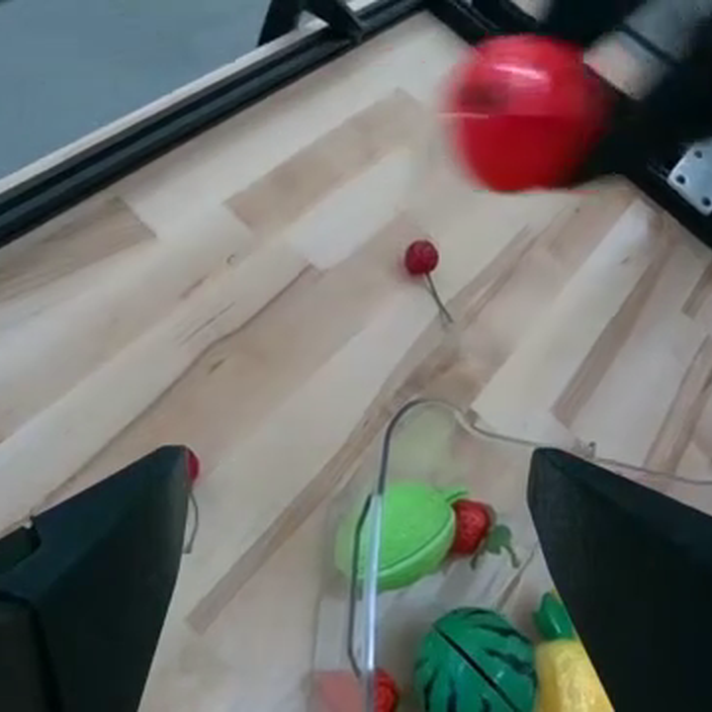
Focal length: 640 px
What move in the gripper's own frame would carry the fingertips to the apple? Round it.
That's 7 cm to the right, 6 cm up and 15 cm forward.
